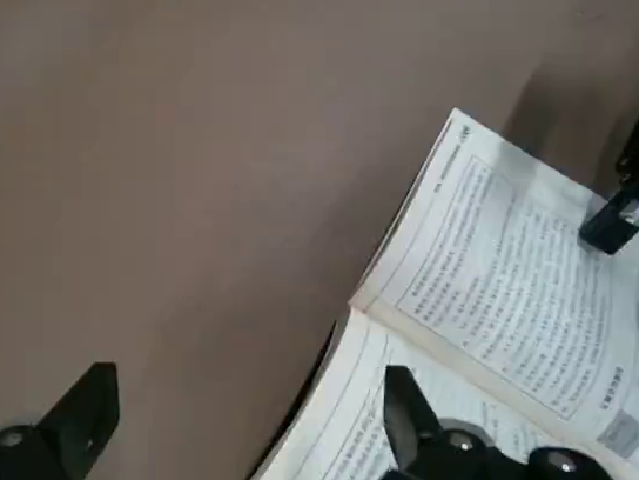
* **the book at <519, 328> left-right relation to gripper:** right
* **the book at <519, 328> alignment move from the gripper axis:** right by 5.9 inches, down by 1.0 inches
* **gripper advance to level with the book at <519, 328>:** 4.5 inches
